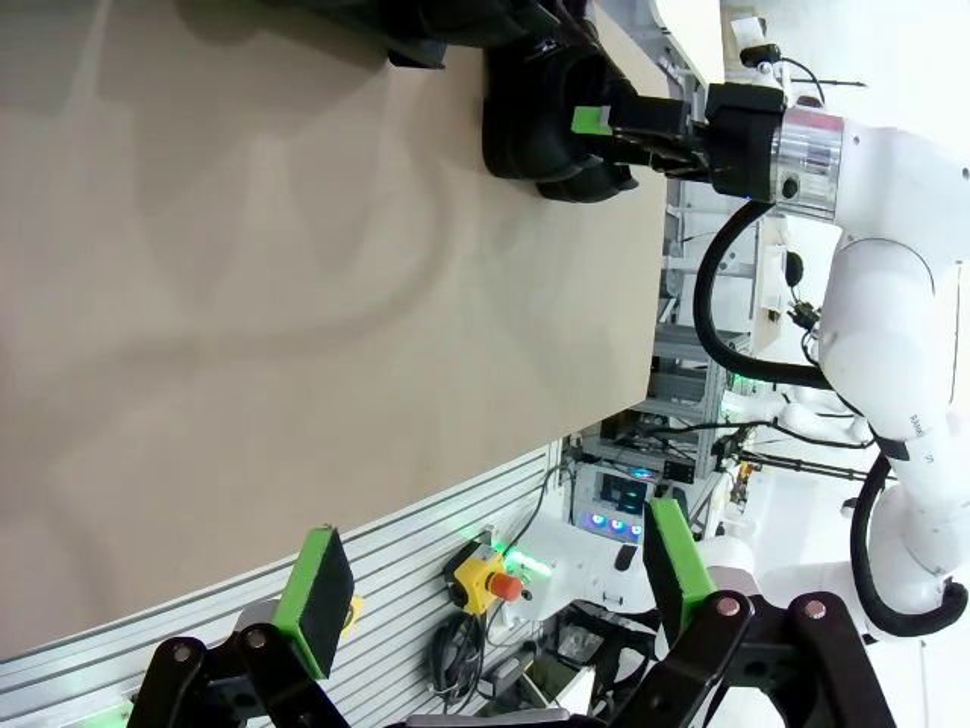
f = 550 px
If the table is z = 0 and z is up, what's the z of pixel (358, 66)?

roughly 0 millimeters

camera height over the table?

roughly 310 millimeters

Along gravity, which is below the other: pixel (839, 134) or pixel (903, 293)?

pixel (839, 134)

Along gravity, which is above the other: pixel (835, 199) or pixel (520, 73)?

pixel (835, 199)

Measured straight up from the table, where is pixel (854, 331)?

roughly 329 millimeters

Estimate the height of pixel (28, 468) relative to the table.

roughly 0 millimeters

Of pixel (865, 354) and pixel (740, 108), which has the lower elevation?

pixel (740, 108)

